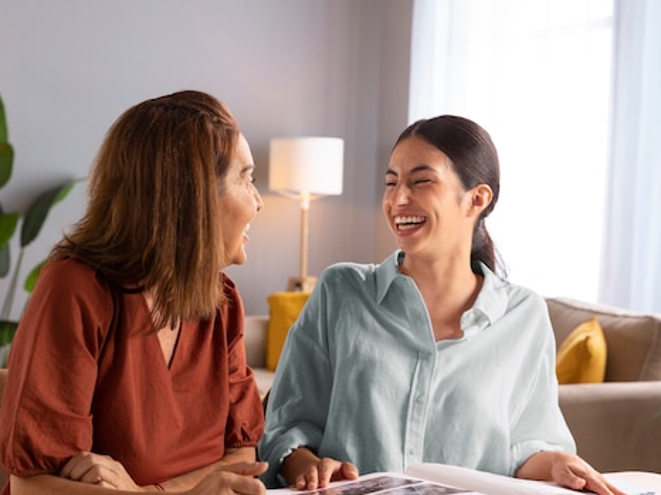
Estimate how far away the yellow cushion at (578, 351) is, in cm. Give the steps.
Edge pixels: (592, 317), (592, 383)
Physical size ≈ 20.0 cm
Size in pixels = 383 - 317 = 66 px
Focal length ≈ 1130 px
Depth = focal length · physical size / size in pixels = 1130 · 20.0 / 66 = 342.4 cm
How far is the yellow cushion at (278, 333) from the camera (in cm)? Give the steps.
Edge pixels: (304, 291), (267, 370)
Physical size ≈ 37.9 cm
Size in pixels = √((304 - 267)² + (370 - 291)²) = 87 px
Depth = focal length · physical size / size in pixels = 1130 · 37.9 / 87 = 492.3 cm
